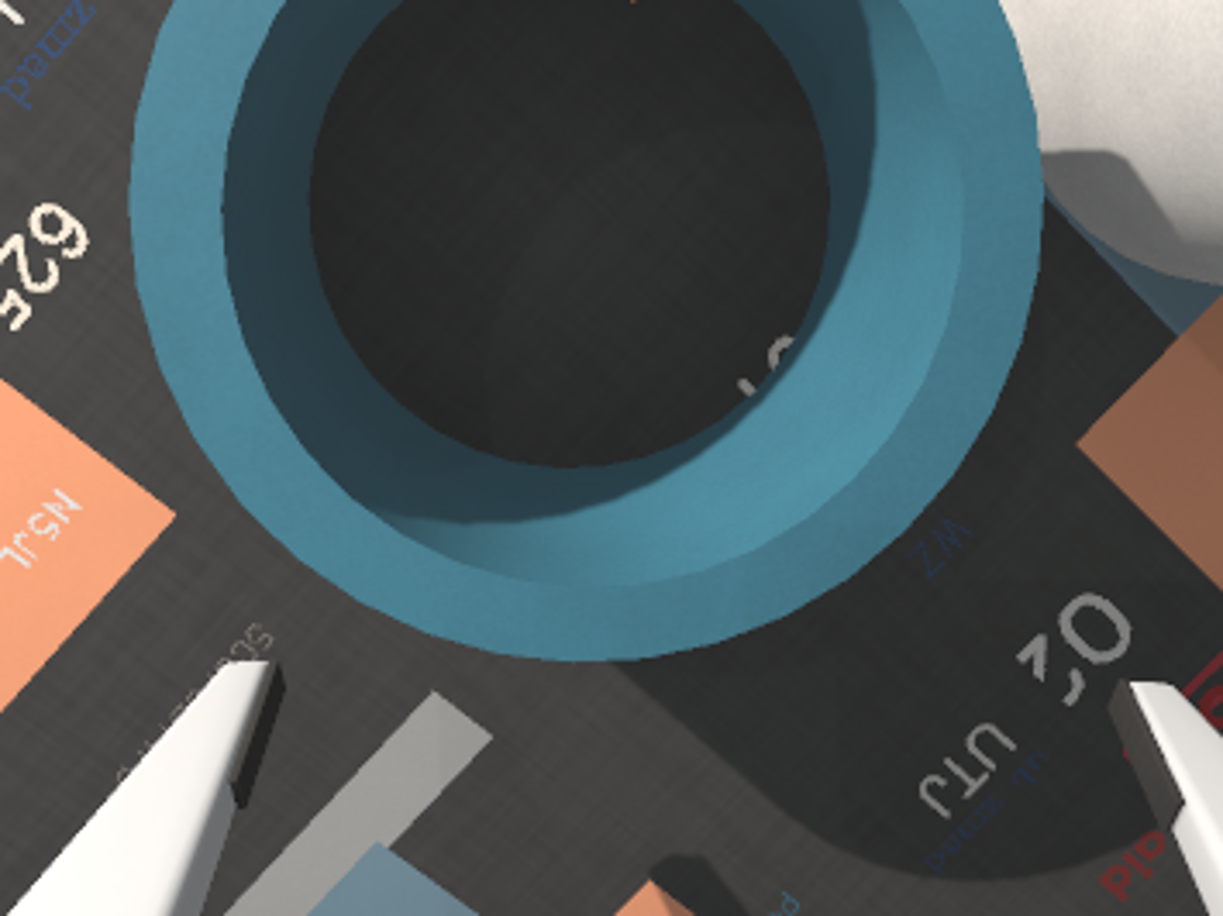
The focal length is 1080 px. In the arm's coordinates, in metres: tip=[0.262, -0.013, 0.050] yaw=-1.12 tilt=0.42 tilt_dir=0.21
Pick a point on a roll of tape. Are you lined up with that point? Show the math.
Roll of tape: pixel (866, 77)
Spot straight below the gripper: (646, 545)
Error right in the image ~ 0.022 m
Error up in the image ~ 0.069 m
Image right, in the arm's axes = (cos(yaw), sin(yaw)) = (cos(-1.12), sin(-1.12)) = (0.436, -0.900)
Image up, in the arm's axes = (-sin(yaw), cos(yaw)) = (0.900, 0.436)
Move = error right * image right + error up * image up = 0.022 * (0.436, -0.900) + 0.069 * (0.900, 0.436) = (0.072, 0.010) m
New position = tip + move = (0.262, -0.013) + (0.072, 0.010) = (0.334, -0.003) m
Length of the move = sqrt(0.072**2 + 0.010**2) = 0.073 m
Lined up (within 0.02 m)? 0.073 >= 0.02, so no
